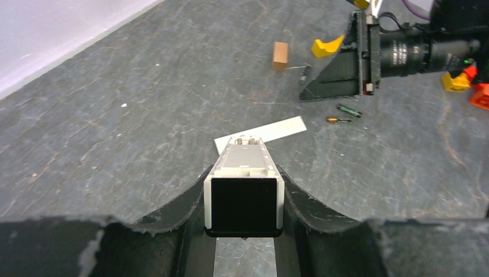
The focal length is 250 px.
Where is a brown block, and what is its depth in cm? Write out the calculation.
Position in the image: (279, 55)
Endpoints: (279, 71), (281, 42)
Apparent size = √((281 − 279)² + (71 − 42)²) = 29 px
Actual size ≈ 5.6 cm
Depth = focal length × actual size ÷ apparent size = 250 × 5.6 ÷ 29 = 48.3 cm
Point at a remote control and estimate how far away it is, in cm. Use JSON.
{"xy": [244, 165], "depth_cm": 11.1}
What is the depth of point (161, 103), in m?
0.419
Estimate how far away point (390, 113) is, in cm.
44.8
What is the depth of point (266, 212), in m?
0.093
